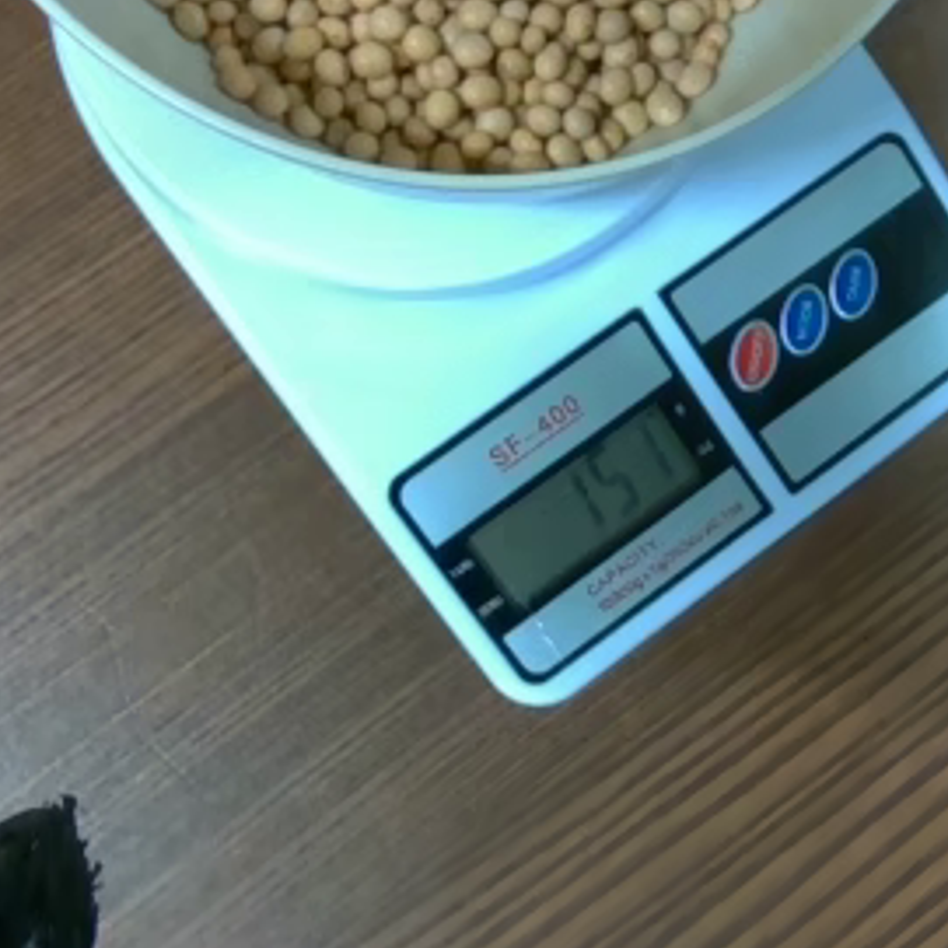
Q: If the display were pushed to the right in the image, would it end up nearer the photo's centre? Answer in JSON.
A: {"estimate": "no"}
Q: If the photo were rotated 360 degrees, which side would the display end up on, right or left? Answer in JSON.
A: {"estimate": "right"}
